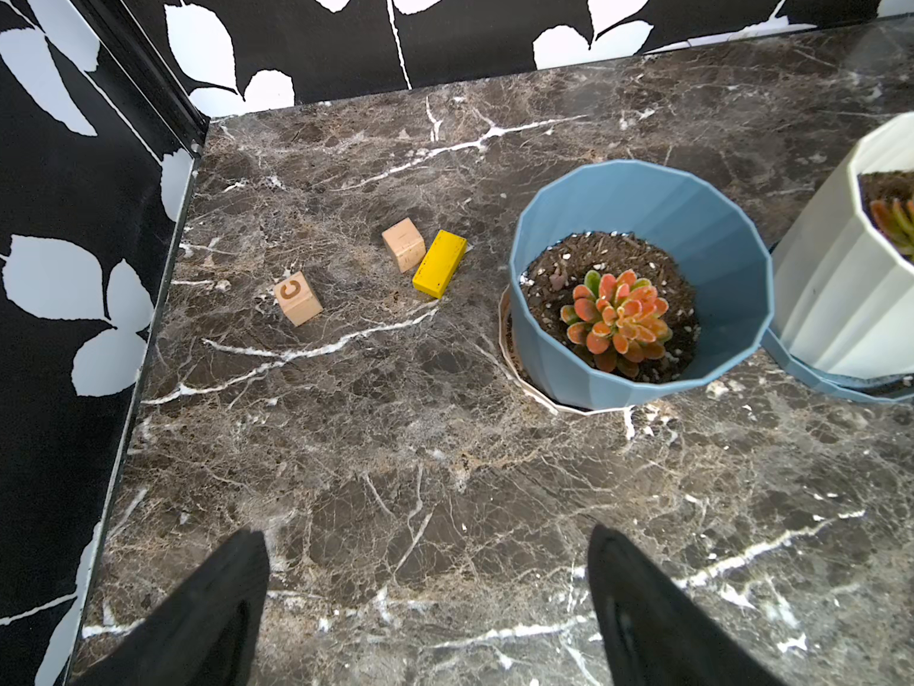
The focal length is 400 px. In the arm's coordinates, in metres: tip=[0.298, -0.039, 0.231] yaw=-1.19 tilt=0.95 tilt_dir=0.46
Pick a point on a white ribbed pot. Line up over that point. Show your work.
White ribbed pot: at (849, 309)
Spot straight below the gripper: (458, 541)
Gap right in the image ~ 0.244 m
Gap up in the image ~ 0.115 m
Image right, in the arm's axes = (cos(yaw), sin(yaw)) = (cos(-1.19), sin(-1.19)) = (0.372, -0.928)
Image up, in the arm's axes = (-sin(yaw), cos(yaw)) = (0.928, 0.372)
Move = gap right * image right + gap up * image up = 0.244 * (0.372, -0.928) + 0.115 * (0.928, 0.372) = (0.197, -0.184) m
New position = tip + move = (0.298, -0.039) + (0.197, -0.184) = (0.495, -0.223) m
Length of the move = sqrt(0.197**2 + (-0.184)**2) = 0.270 m
Lined up before moving (within 0.02 m)? 0.270 >= 0.02, so no
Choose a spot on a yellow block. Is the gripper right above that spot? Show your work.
Yellow block: at (439, 271)
Spot straight below the gripper: (458, 541)
Gap right in the image ~ -0.008 m
Gap up in the image ~ 0.204 m
Image right, in the arm's axes = (cos(yaw), sin(yaw)) = (cos(-1.19), sin(-1.19)) = (0.372, -0.928)
Image up, in the arm's axes = (-sin(yaw), cos(yaw)) = (0.928, 0.372)
Move = gap right * image right + gap up * image up = -0.008 * (0.372, -0.928) + 0.204 * (0.928, 0.372) = (0.186, 0.083) m
New position = tip + move = (0.298, -0.039) + (0.186, 0.083) = (0.484, 0.044) m
Length of the move = sqrt(0.186**2 + 0.083**2) = 0.204 m
Lined up (within 0.02 m)? 0.204 >= 0.02, so no
